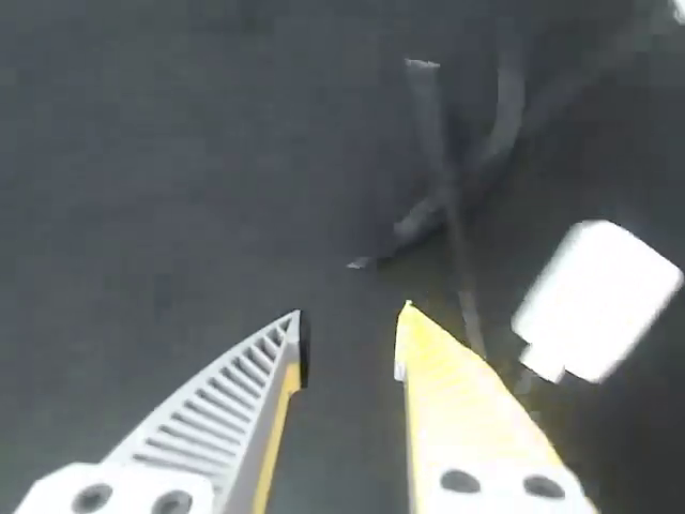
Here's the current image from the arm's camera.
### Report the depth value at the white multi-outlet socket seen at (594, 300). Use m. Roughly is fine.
approx. 0.18 m

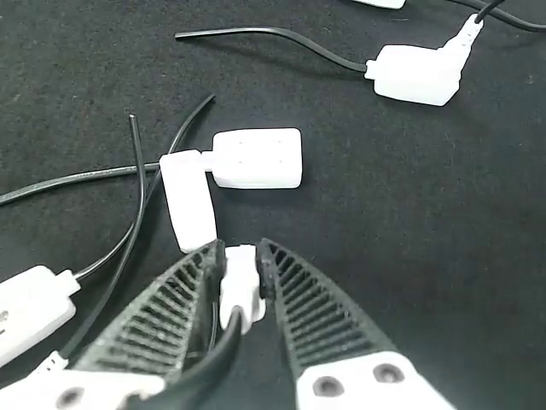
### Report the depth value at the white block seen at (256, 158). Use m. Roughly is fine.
approx. 0.21 m

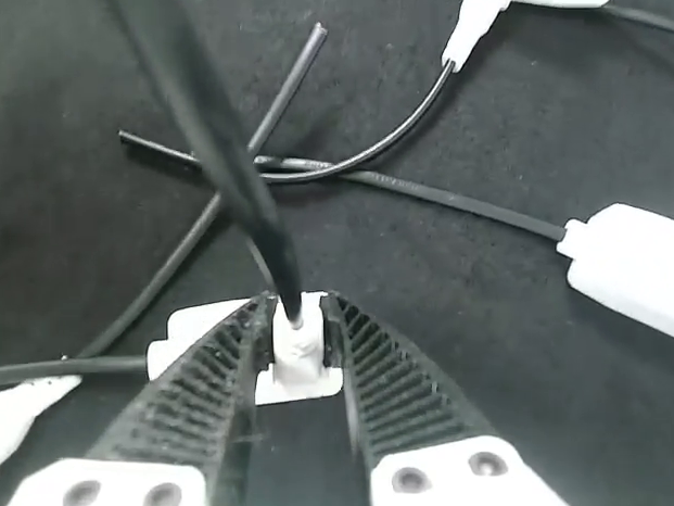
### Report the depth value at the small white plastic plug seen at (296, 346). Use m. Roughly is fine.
approx. 0.12 m

